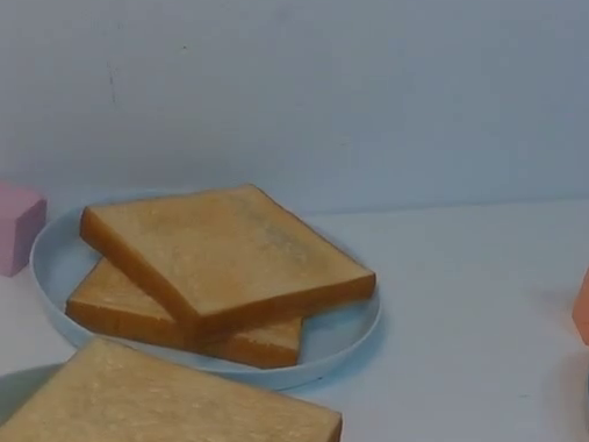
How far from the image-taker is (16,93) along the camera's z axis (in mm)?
580

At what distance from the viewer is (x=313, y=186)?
681 mm

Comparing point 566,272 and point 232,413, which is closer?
point 232,413

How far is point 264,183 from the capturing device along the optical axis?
66.7 centimetres

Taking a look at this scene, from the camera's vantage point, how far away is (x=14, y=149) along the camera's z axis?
0.595 m

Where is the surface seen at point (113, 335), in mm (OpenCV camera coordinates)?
(-88, 56, 517)

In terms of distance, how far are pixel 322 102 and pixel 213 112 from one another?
70 mm

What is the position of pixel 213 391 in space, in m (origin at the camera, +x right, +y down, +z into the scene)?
(-0.033, 0.070, 0.428)

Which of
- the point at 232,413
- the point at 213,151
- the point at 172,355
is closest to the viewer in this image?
the point at 232,413

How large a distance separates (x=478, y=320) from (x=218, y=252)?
0.163 metres

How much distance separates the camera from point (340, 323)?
566mm

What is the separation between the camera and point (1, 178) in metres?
0.598

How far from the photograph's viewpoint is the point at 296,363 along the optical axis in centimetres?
51.8

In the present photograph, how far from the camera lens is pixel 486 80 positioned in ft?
2.269

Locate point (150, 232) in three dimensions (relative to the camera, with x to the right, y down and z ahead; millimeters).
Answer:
(-75, 6, 556)

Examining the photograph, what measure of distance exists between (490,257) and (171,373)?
0.307m

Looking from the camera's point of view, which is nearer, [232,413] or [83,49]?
[232,413]

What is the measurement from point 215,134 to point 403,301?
0.151 meters

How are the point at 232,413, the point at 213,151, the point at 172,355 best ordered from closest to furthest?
the point at 232,413 → the point at 172,355 → the point at 213,151

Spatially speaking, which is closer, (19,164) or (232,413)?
(232,413)

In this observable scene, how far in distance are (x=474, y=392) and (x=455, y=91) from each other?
0.739ft

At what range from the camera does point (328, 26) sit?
2.067 feet

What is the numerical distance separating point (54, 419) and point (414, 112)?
1.194 ft
